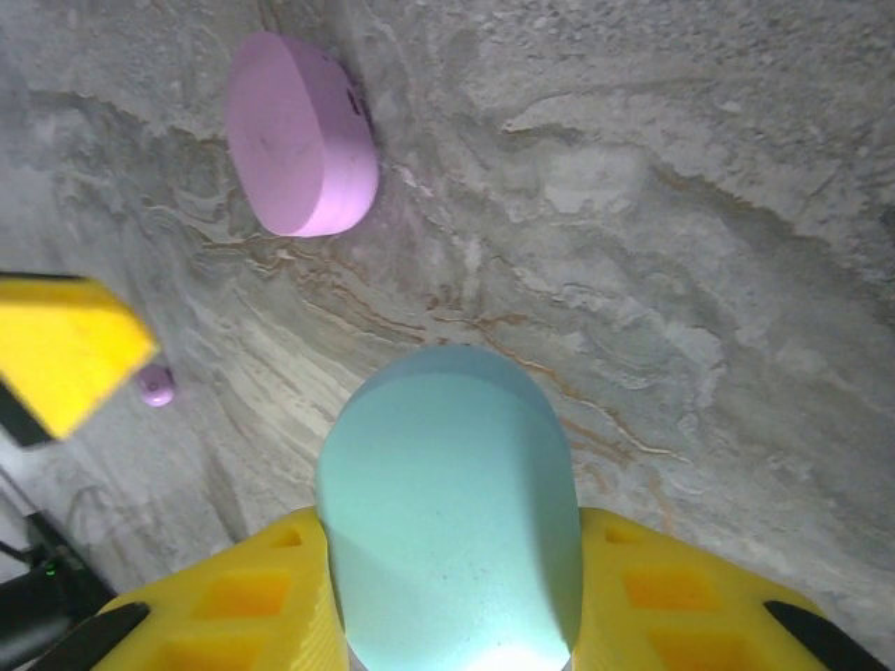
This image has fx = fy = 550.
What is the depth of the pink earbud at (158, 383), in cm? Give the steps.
True size ~ 1.7 cm
Edge pixels: (140, 392), (173, 377)
Apparent size = sqrt((173 - 140)**2 + (392 - 377)**2) = 36 px
Distance = focal length * true size / apparent size = 550 * 1.7 / 36 = 26.0 cm
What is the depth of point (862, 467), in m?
0.100
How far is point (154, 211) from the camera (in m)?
0.259
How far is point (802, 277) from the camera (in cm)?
10.1
